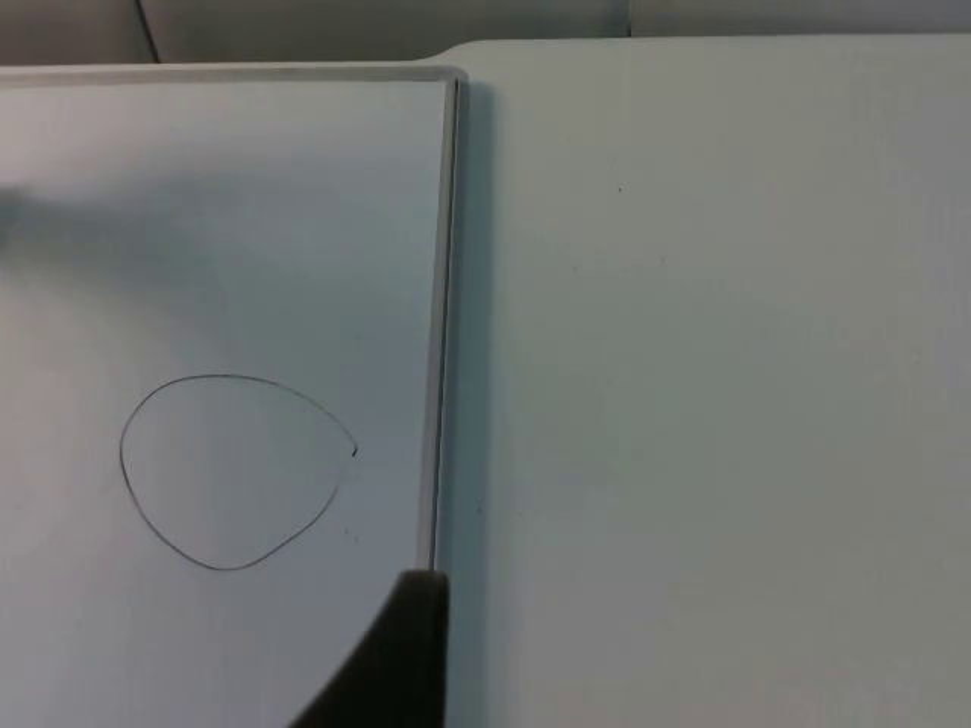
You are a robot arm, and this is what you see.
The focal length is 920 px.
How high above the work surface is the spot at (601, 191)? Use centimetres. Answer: 0.0 cm
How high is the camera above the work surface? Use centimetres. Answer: 38.1 cm
